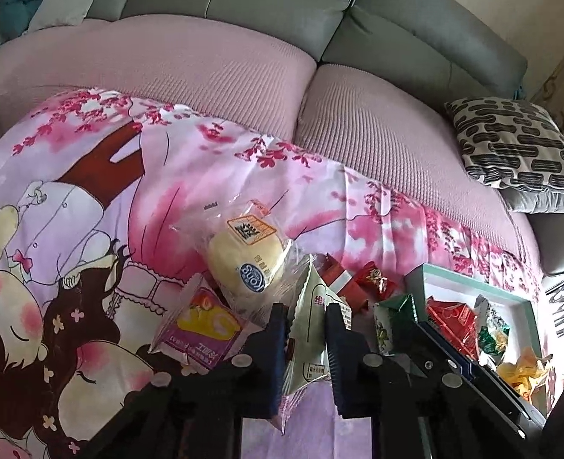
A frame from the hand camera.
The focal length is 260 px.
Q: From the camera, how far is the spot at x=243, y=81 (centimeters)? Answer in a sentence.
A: The spot at x=243, y=81 appears at a camera distance of 41.0 cm.
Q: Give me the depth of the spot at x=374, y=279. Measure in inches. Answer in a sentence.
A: The spot at x=374, y=279 is at a depth of 8.9 in.
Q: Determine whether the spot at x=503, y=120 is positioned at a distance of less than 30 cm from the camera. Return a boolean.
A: False
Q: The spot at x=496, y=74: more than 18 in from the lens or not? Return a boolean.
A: True
